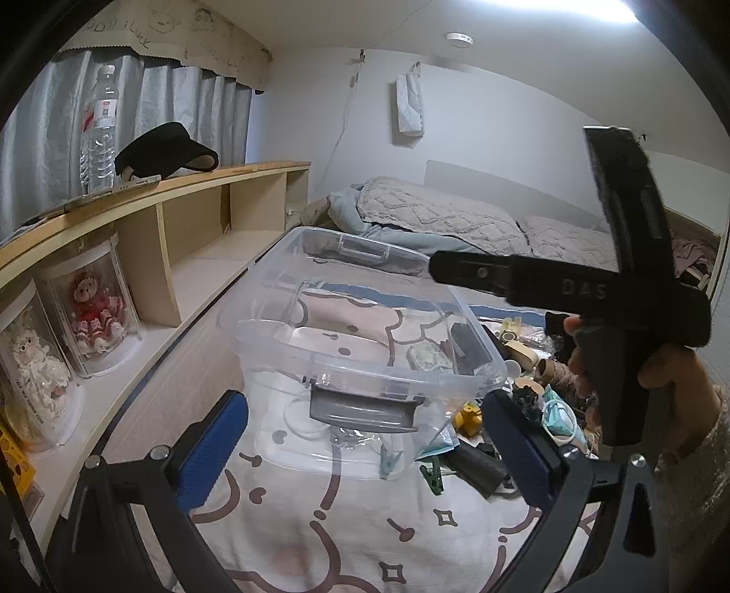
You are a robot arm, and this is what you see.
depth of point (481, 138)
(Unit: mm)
The depth is 1083 millimeters.
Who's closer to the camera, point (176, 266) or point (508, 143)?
It looks like point (176, 266) is nearer.
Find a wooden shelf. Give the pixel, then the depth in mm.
(191, 219), 781 millimeters
